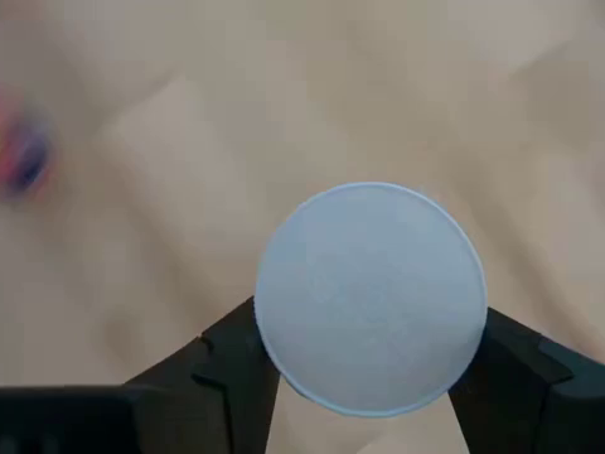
(1) Please estimate how far the spot at (228, 120) lies from the white-capped round bottle at (372, 296). Report lengths in centimeters.
Solution: 14.3 cm
(2) Which of these is closer to the viewer: the spot at (228, 120) or the white-capped round bottle at (372, 296)?
Solution: The white-capped round bottle at (372, 296)
(3) So how far away from us is the spot at (437, 160) in this picture? Report lengths in centimeters.
Solution: 19.6 cm
(4) Q: distance between the spot at (484, 213) and the spot at (437, 160)? Report lengths in centimeters.
Solution: 3.4 cm
(5) Depth reading at the spot at (504, 86)? Report lengths in centimeters.
Solution: 20.0 cm
(6) How much distance lies between the spot at (545, 115) and the spot at (504, 86), point to point? Report lengths in centimeters.
Solution: 2.5 cm
